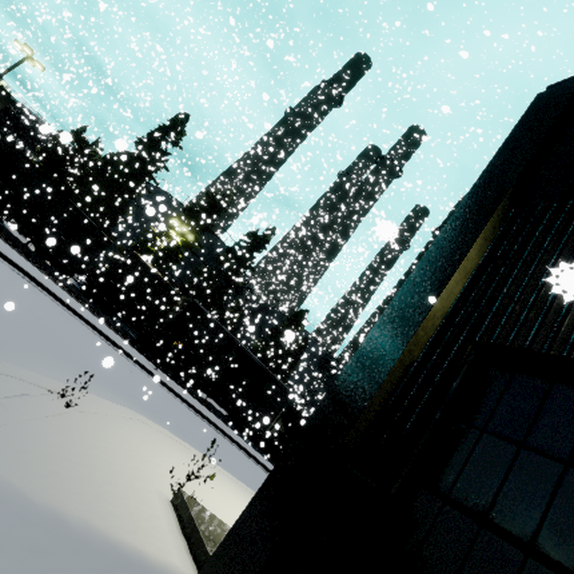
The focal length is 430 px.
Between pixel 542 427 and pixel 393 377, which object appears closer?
pixel 542 427

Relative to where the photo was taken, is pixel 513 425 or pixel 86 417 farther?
pixel 86 417

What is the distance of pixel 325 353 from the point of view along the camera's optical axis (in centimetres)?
5470

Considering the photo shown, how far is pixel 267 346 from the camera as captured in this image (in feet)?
159

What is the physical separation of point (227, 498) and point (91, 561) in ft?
21.5

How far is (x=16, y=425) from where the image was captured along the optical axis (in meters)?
4.15

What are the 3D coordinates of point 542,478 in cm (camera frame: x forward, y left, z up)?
(310, -172, -127)

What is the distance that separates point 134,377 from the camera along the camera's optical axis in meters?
17.6

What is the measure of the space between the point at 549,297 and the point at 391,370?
1.56 meters

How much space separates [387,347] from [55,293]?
59.0 ft

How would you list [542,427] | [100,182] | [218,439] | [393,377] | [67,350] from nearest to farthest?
[542,427], [393,377], [67,350], [218,439], [100,182]

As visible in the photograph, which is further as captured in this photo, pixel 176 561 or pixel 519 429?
pixel 176 561

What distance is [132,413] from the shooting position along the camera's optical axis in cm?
907

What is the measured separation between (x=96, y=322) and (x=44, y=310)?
8.82m

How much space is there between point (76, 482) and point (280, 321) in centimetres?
5084

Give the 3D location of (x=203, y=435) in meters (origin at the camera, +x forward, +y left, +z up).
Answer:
(18.46, 3.49, -6.02)

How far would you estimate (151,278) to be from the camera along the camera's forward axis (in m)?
32.9

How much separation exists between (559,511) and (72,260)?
105 feet

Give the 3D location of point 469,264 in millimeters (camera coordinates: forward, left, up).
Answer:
(4802, -2020, 272)

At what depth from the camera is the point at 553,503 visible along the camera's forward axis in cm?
296

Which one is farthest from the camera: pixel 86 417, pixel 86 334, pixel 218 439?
pixel 218 439

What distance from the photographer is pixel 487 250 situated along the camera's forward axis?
4.91 m

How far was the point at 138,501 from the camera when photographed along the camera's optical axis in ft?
16.5
